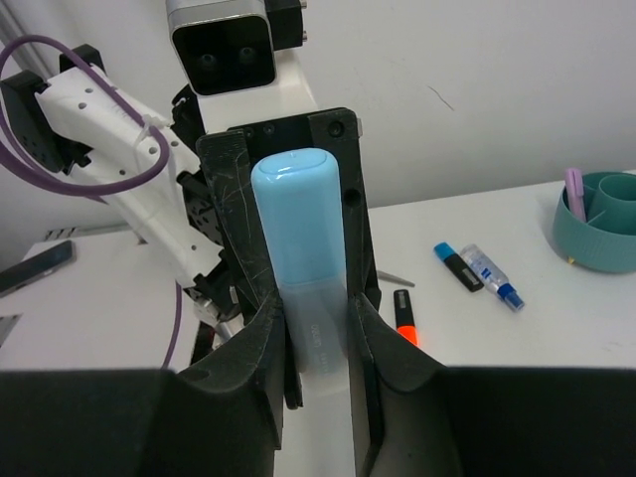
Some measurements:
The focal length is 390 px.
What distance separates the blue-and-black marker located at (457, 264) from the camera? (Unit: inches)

Depth: 24.8in.

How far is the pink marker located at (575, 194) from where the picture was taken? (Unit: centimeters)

58.5cm from the camera.

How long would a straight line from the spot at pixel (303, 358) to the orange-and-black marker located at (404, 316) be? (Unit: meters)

That's roughly 0.456m.

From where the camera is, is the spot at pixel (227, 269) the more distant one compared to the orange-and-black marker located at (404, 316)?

No.

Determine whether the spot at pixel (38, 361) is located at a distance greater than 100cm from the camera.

No.

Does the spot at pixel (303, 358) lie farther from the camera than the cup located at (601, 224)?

No.

